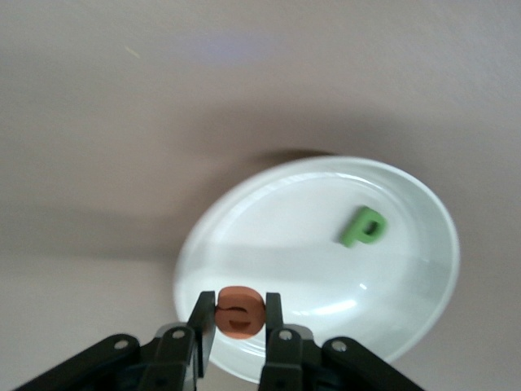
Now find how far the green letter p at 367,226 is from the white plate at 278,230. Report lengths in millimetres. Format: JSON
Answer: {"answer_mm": 64}
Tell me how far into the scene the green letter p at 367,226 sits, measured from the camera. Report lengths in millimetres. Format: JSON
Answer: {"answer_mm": 223}
